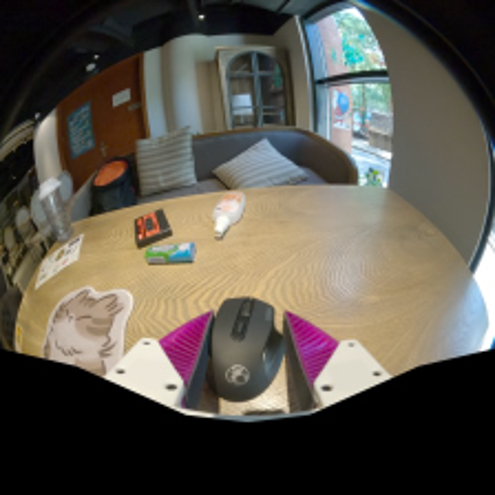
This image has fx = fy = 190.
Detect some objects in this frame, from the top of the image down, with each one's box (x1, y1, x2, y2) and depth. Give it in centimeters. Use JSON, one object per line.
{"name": "striped pillow", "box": [137, 128, 197, 197], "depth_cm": 113.1}
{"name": "gray sofa", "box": [71, 128, 358, 221], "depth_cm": 108.8}
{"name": "striped pillow", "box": [212, 139, 307, 190], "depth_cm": 110.3}
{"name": "black backpack", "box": [91, 157, 137, 217], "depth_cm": 96.8}
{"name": "white plastic bottle", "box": [212, 190, 245, 239], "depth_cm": 38.5}
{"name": "black red cassette tape", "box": [135, 210, 172, 247], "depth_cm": 37.5}
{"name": "green blue packet", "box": [146, 243, 197, 265], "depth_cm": 29.3}

